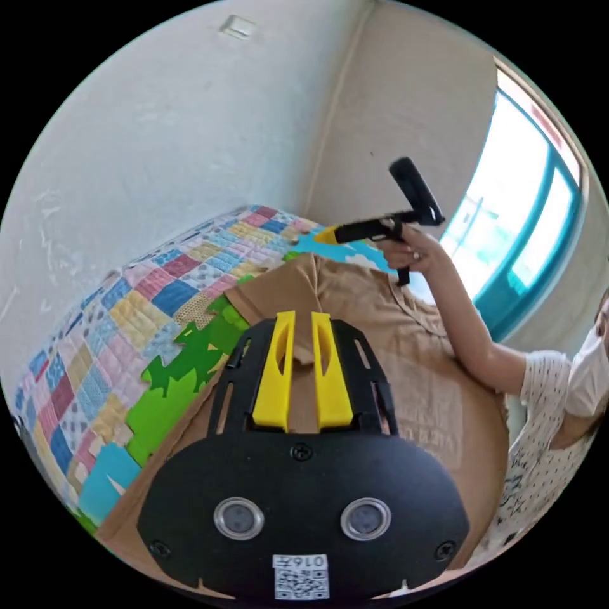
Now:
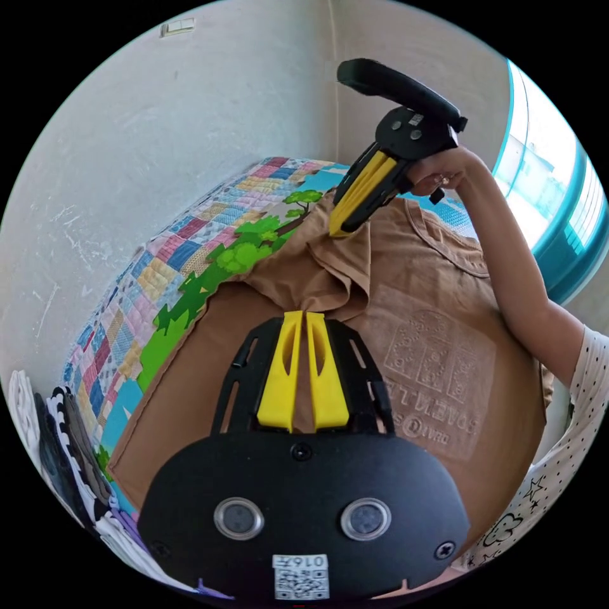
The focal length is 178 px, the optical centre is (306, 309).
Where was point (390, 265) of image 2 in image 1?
[383, 332]
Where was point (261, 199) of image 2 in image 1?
[256, 250]
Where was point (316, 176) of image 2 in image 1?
[308, 238]
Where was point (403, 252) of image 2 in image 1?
[391, 320]
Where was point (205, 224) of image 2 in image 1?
[197, 265]
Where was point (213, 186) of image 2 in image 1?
[201, 222]
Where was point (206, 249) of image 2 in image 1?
[205, 297]
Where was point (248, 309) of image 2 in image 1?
hidden
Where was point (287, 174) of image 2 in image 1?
[279, 229]
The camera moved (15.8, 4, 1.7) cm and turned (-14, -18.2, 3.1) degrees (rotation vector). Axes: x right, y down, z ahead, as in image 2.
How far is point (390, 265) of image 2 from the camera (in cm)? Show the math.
In image 1: (383, 332)
Lens distortion: too large to triangulate
Depth ≈ 33.4 cm
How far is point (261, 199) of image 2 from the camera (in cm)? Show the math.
In image 1: (256, 250)
Lens distortion: too large to triangulate
Depth ≈ 57.2 cm
